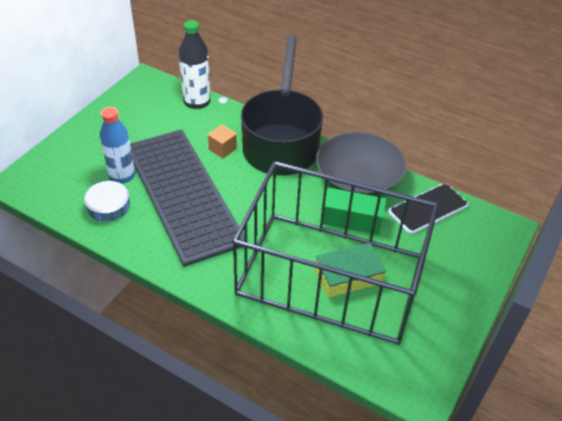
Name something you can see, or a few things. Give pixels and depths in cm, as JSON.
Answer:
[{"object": "keyboard", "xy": [184, 197], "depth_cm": 132.0}, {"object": "phone", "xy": [422, 213], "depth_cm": 132.3}, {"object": "pot", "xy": [281, 124], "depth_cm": 150.3}, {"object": "bottle", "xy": [116, 147], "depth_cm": 129.3}]

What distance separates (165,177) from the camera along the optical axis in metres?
1.362

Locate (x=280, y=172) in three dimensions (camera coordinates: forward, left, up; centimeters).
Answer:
(138.8, 0.1, 7.9)

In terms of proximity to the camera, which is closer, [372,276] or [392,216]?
[372,276]

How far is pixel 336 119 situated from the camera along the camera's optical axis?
265.6cm

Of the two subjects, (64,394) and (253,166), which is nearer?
(64,394)

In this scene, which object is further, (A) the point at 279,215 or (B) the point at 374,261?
(A) the point at 279,215

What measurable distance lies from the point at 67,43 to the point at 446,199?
86.2 cm

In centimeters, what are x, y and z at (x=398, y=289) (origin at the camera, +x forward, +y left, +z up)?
(102.0, -17.9, -12.0)

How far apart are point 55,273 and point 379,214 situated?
2.985 feet

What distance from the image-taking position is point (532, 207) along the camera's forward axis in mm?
2358

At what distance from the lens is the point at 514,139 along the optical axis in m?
2.606

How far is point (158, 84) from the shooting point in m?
1.596

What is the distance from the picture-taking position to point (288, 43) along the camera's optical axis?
1.518m

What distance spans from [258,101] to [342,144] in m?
0.203

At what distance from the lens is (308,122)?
4.807 feet

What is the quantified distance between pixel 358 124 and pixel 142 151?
1382 millimetres

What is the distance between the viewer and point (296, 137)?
4.837 feet
